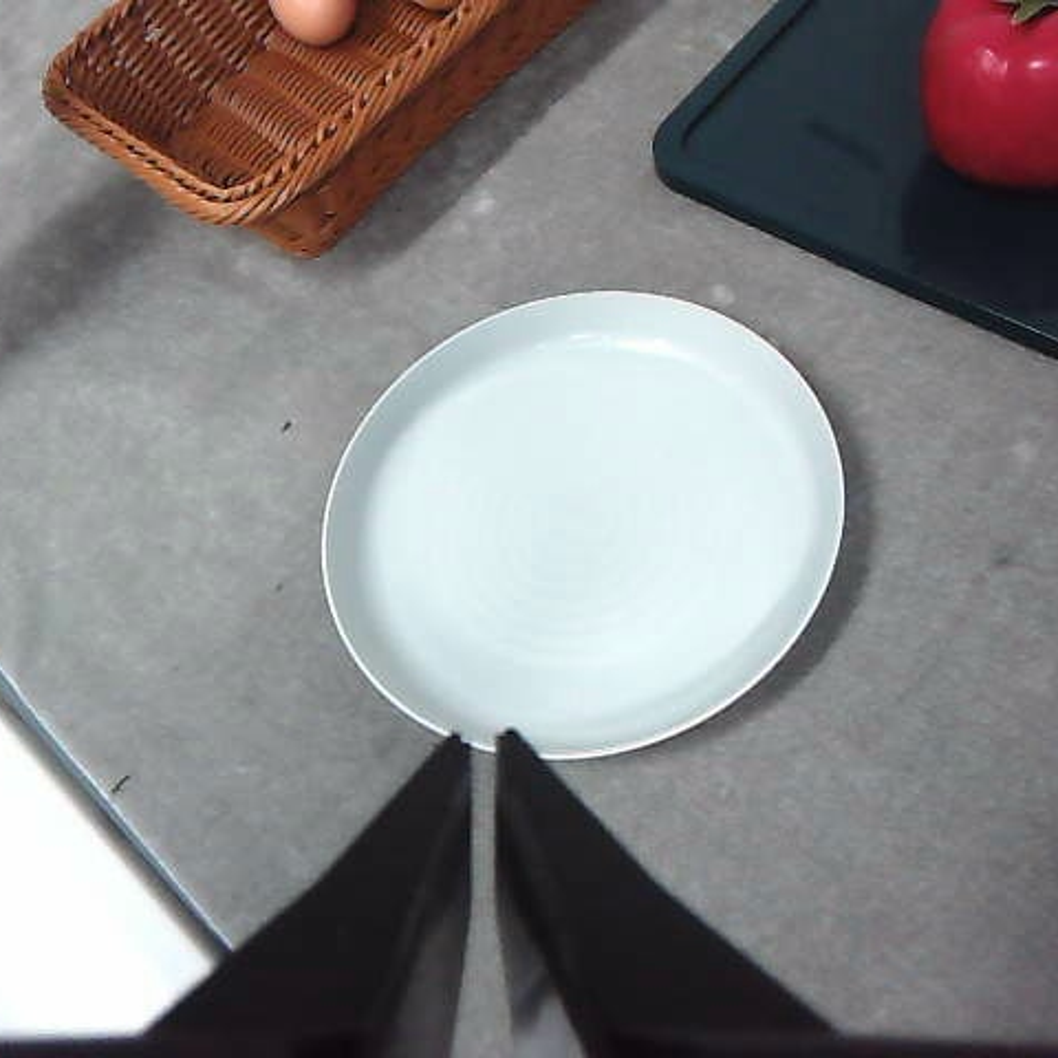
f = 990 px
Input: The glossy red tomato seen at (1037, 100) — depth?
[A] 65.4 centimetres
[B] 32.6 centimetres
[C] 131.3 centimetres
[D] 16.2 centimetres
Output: [B]
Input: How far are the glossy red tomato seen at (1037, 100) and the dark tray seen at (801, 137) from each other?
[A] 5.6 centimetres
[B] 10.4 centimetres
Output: [B]
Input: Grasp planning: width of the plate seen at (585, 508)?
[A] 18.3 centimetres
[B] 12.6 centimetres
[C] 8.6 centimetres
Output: [A]
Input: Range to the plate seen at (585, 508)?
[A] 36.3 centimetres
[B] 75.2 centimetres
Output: [A]
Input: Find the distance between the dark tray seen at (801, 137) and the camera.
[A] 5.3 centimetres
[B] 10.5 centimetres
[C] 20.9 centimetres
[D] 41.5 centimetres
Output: [D]
